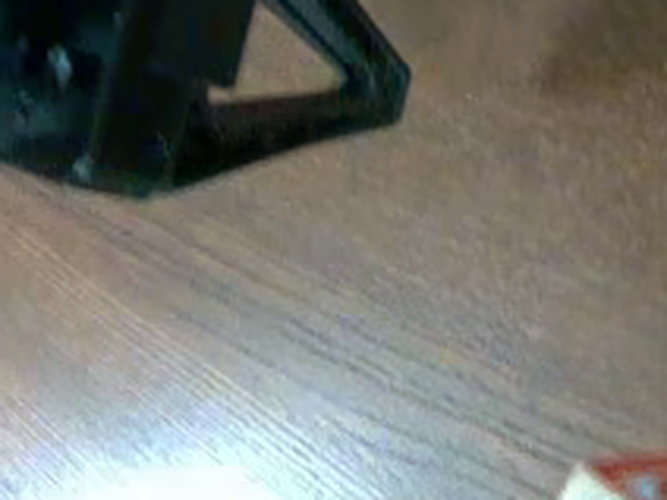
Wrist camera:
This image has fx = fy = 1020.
### Which is nearer to us in this shot, the spot at pixel (589, 382) or the spot at pixel (237, 290)?
The spot at pixel (589, 382)

### Which is nearer to us in this shot, the spot at pixel (206, 152) or the spot at pixel (259, 48)?
The spot at pixel (206, 152)

### Which is nearer to us in this shot, the spot at pixel (460, 83) or the spot at pixel (363, 51)?
The spot at pixel (363, 51)

### Give me the range from the camera to the spot at pixel (526, 397).
249 millimetres

### dist the spot at pixel (460, 83) to the spot at pixel (237, 290)?
94 millimetres

### How far are the spot at pixel (526, 397) and the spot at pixel (259, 48) from each other?
142 millimetres

